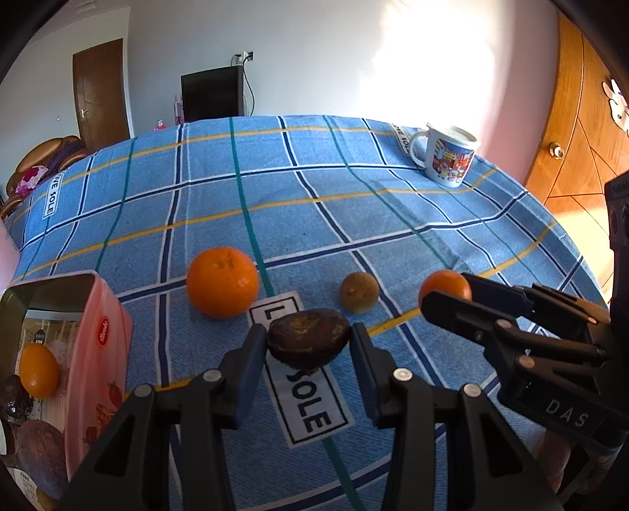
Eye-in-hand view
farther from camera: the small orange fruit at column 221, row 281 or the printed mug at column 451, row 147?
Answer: printed mug
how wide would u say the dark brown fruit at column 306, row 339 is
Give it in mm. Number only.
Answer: 40
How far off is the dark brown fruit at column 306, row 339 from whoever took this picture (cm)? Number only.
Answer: 11
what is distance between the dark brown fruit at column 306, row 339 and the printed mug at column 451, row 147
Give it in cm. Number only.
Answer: 36
